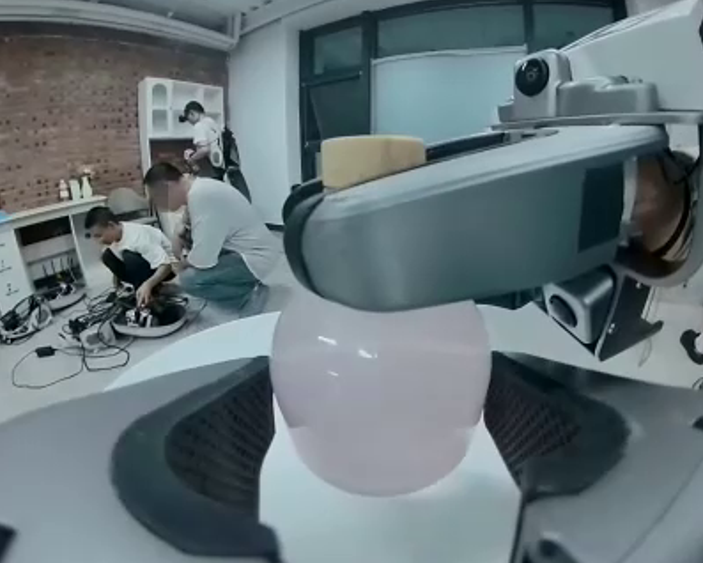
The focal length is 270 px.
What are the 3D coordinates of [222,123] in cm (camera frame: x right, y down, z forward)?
(-170.4, -193.5, 286.4)

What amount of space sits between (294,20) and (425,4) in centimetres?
150.4

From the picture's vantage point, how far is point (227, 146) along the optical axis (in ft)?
7.982

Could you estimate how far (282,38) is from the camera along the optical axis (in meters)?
2.281

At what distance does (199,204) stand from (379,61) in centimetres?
241.8

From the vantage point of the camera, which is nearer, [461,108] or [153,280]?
[153,280]

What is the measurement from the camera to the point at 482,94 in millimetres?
1890

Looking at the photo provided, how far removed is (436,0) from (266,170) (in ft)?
9.028

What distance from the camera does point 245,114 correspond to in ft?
9.632

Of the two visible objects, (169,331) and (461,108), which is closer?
(169,331)

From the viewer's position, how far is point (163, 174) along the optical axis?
113.0 centimetres

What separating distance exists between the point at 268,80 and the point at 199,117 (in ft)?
3.397

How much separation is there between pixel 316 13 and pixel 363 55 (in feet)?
2.469

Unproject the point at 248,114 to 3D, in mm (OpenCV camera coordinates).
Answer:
(-1378, -2083, 2908)

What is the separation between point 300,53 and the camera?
252.5cm

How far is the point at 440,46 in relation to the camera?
1885 millimetres

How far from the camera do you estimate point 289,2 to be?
195.2 cm

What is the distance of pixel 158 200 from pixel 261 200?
2.266 metres

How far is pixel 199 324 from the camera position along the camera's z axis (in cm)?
151.5

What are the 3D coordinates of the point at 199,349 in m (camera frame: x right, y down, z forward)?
(-0.209, 0.099, 0.353)
